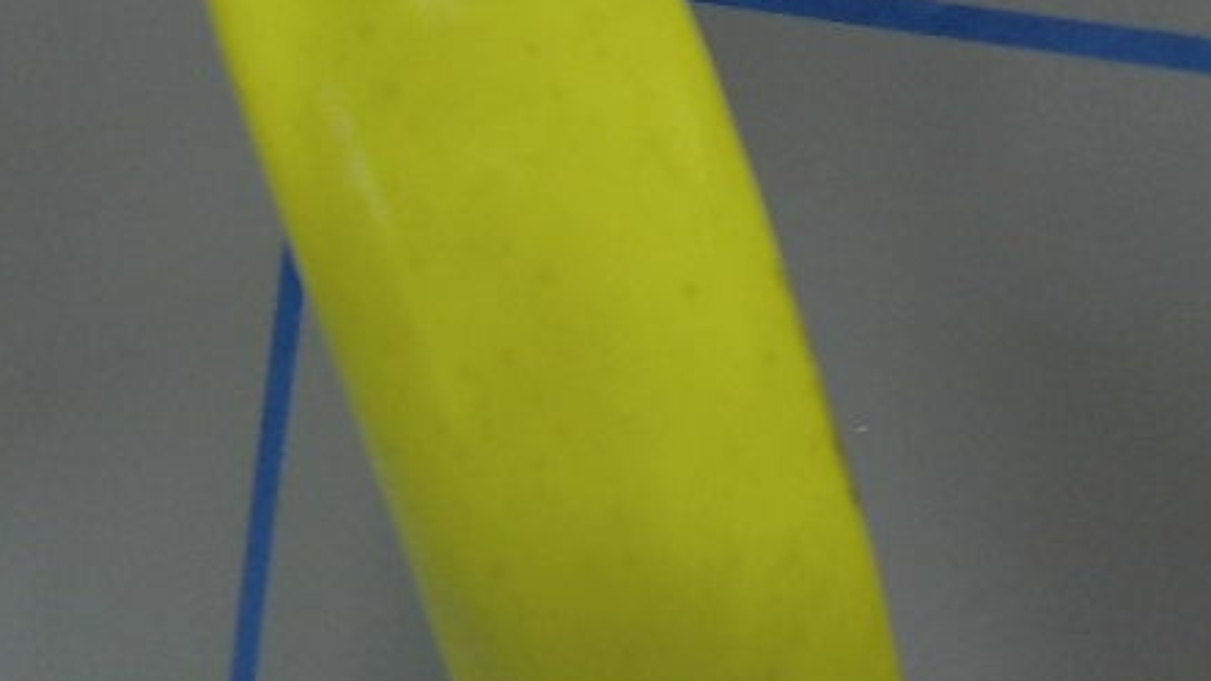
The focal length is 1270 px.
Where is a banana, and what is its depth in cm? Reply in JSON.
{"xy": [509, 168], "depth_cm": 9.4}
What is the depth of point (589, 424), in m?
0.09
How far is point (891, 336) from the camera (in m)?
0.38
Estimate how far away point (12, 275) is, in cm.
46.8
